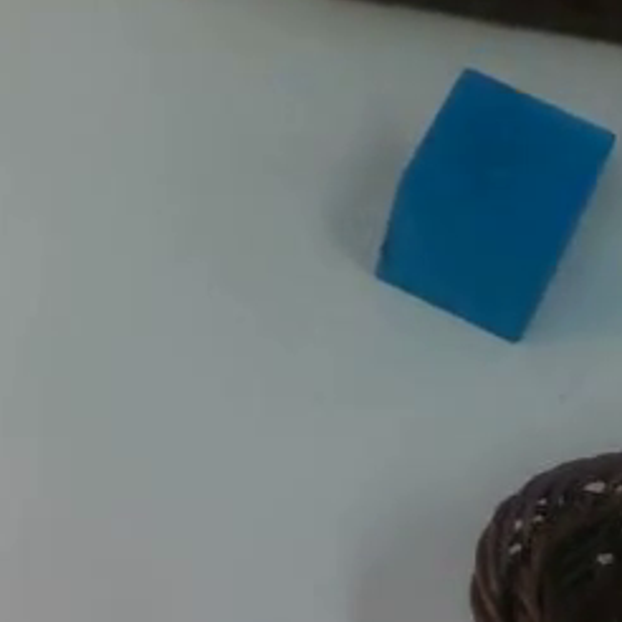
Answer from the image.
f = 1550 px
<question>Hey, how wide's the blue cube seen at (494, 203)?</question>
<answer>I'd say 4.9 centimetres.</answer>
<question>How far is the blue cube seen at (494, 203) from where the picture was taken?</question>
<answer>Close to 42.6 centimetres.</answer>
